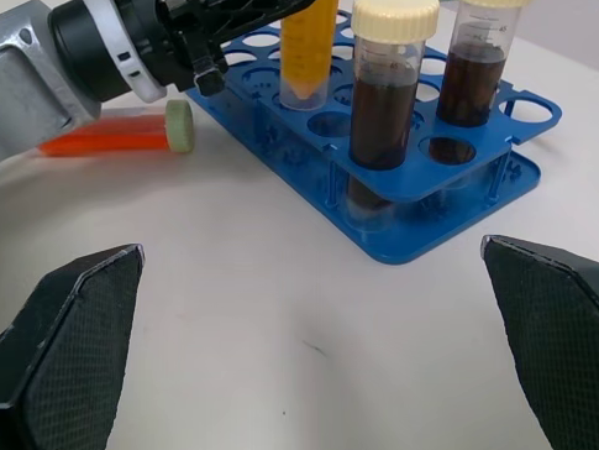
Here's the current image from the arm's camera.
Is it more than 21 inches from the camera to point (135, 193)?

no

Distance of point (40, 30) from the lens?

~8.4 inches

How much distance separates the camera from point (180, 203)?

~11.3 inches

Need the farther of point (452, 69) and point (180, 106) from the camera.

point (180, 106)

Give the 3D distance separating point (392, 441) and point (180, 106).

~9.4 inches

